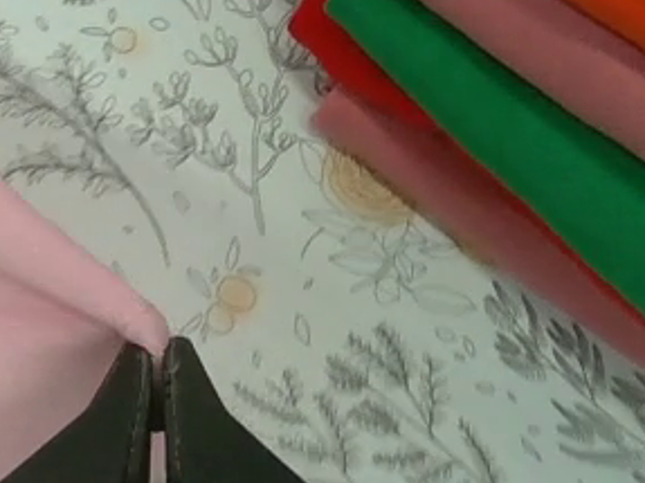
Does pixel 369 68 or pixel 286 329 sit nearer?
pixel 369 68

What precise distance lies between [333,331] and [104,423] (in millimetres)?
193

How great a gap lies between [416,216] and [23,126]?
0.134 m

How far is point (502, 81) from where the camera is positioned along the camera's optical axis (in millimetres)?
246

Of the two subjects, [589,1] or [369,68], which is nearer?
[589,1]

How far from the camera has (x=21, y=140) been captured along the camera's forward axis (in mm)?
279

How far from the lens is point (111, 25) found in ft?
0.956

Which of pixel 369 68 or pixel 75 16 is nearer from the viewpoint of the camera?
pixel 369 68

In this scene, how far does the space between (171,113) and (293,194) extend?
1.91 inches

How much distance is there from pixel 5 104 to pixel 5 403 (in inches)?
4.37

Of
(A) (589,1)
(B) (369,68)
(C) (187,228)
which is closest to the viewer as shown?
(A) (589,1)

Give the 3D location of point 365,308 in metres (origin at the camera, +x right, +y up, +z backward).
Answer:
(0.013, -0.022, -0.295)

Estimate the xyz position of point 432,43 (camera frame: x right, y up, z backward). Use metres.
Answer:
(0.029, 0.054, -0.248)

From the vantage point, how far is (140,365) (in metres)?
0.128

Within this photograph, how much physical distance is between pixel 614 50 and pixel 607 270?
6.1cm

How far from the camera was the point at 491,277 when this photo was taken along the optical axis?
1.003 ft

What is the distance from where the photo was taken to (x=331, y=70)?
275 mm

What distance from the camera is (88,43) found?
28.9 centimetres

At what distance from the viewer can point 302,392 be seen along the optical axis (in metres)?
0.287

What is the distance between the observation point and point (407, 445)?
291 mm

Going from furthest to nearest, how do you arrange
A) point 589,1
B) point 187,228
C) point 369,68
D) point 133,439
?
point 187,228 → point 369,68 → point 589,1 → point 133,439

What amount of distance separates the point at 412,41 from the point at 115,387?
161 millimetres

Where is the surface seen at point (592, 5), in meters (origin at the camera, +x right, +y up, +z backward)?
(0.059, 0.053, -0.211)
